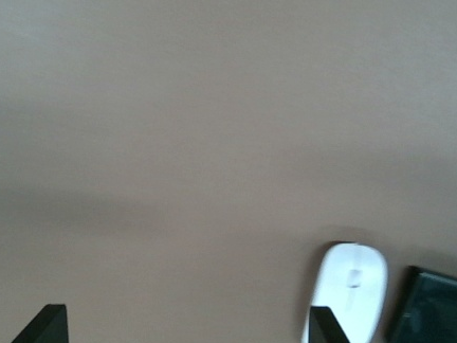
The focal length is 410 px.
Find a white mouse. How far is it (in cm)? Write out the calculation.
Position in the image: (350, 286)
Edges: (316, 286), (382, 305)
Apparent size = sqrt((382 - 316)^2 + (305 - 286)^2) = 69 px
Physical size: about 6.0 cm
Depth = focal length * physical size / apparent size = 410 * 6.0 / 69 = 35.7 cm
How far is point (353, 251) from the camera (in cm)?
35.7
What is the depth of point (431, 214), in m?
0.364
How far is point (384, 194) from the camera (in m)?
0.361
